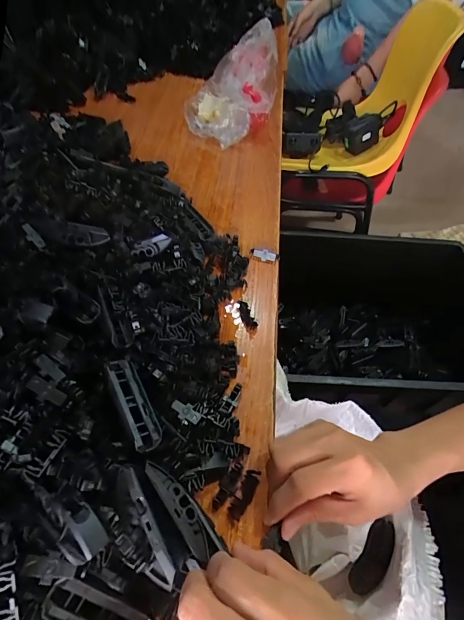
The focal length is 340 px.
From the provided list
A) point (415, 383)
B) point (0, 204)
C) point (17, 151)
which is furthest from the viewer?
point (415, 383)

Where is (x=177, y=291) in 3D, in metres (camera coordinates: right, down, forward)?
(-0.053, -0.018, 0.332)

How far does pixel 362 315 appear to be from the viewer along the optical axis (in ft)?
3.199

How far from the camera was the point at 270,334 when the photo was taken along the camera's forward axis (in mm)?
339

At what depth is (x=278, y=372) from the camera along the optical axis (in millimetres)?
407

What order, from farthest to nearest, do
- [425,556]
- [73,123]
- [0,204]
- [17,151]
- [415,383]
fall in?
[415,383]
[73,123]
[17,151]
[0,204]
[425,556]

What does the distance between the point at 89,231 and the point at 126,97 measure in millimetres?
422

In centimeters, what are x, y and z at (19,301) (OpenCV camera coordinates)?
(-16.5, -0.7, 26.3)

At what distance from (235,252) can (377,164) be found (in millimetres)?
655

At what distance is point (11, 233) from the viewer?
33.3 centimetres

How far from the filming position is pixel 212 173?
1.648 ft

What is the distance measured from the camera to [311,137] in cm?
88.2

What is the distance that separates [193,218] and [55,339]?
220 mm

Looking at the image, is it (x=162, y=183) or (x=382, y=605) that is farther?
(x=162, y=183)

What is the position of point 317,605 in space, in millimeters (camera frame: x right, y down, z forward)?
(43, 148, 170)

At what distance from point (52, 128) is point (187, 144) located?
204 mm

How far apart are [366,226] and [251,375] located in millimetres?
815

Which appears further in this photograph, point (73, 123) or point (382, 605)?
point (73, 123)

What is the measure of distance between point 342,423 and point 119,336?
280mm

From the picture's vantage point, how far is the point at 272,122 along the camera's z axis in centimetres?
57.9

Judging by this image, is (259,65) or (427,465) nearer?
(427,465)

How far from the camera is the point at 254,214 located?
0.457 metres

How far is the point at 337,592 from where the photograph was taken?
33.2 cm
